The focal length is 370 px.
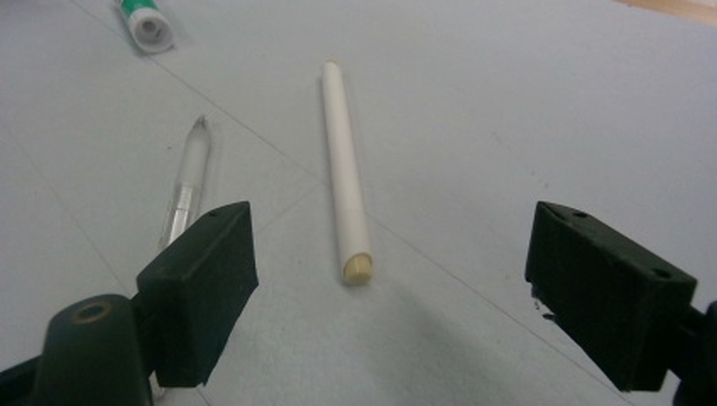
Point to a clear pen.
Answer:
[186, 185]

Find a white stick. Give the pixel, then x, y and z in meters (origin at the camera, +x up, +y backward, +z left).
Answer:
(344, 170), at (0.015, -0.175, 0.007)

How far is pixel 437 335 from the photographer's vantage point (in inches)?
5.29

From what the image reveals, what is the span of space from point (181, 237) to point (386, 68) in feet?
0.65

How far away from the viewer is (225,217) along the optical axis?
86 millimetres

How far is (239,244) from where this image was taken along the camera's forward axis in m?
0.09

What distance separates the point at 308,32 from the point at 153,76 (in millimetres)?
111

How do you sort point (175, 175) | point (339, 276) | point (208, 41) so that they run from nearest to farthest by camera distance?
point (339, 276), point (175, 175), point (208, 41)

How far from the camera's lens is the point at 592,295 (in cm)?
7.4

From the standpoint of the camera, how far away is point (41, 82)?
236 mm

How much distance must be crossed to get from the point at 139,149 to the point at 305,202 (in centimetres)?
9.9

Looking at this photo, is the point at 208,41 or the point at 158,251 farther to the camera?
the point at 208,41

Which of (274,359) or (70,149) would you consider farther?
(70,149)

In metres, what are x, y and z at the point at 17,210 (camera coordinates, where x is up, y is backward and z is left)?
(-0.004, -0.171, 0.159)

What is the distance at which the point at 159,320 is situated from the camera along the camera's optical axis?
0.06m

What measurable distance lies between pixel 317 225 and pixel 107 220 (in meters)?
0.10

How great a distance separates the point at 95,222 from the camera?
0.547ft

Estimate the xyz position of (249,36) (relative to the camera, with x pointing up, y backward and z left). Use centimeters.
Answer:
(12.2, -26.8, 7.9)

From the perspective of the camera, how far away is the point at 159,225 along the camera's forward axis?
0.542ft
